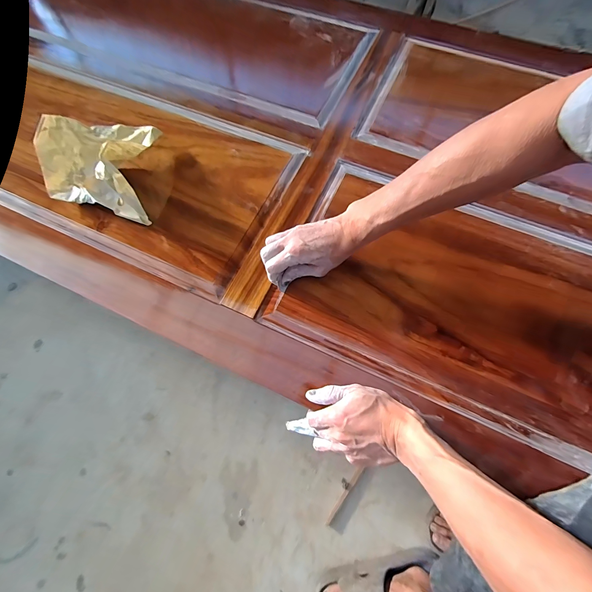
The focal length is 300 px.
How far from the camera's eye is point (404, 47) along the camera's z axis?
652mm

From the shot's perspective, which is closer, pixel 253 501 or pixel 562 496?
pixel 562 496

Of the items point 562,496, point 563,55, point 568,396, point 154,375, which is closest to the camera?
point 562,496

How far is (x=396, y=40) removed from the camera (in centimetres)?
65.9

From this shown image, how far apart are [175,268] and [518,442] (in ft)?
1.78

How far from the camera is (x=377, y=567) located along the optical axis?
2.098ft

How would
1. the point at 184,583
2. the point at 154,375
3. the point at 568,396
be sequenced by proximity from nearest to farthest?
1. the point at 568,396
2. the point at 184,583
3. the point at 154,375

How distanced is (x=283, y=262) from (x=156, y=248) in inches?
9.09

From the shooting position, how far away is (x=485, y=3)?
1.20 meters

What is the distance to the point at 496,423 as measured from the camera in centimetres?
38.9

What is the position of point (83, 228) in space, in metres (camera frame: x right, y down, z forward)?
(-0.365, -0.116, 0.509)

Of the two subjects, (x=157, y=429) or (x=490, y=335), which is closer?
(x=490, y=335)

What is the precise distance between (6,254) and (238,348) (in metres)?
0.42

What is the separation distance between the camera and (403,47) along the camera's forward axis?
2.143ft

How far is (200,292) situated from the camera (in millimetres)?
464

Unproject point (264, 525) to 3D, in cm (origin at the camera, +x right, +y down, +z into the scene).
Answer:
(-7.4, 53.2, 68.6)

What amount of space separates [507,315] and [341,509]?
59.3cm

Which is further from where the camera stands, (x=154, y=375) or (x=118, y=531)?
(x=154, y=375)

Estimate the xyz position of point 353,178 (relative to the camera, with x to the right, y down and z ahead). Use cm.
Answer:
(10.3, -20.9, 52.9)

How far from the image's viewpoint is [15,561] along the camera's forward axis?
664 mm

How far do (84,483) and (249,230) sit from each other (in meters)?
0.74

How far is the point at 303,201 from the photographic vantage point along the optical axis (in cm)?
52.1

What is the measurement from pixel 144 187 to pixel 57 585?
2.948ft
